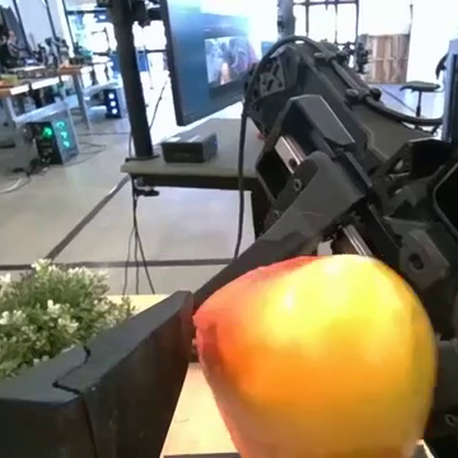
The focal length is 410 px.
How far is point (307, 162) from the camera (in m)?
0.170
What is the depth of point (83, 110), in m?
5.229
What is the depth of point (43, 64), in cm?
485.8
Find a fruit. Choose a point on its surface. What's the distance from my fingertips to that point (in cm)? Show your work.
Where the fingertips would meet: at (322, 304), depth ≈ 11.0 cm
Fruit: at (316, 345), depth ≈ 7.8 cm
Forward = object depth − fingertip depth = 7.8 − 11.0 = -3.2 cm
Right of the fingertips ≈ -0.4 cm
Down from the fingertips ≈ 0.2 cm
Distance = √(forward² + right² + down²) = √((-3.2)² + (-0.4)² + 0.2²) = 3.2 cm
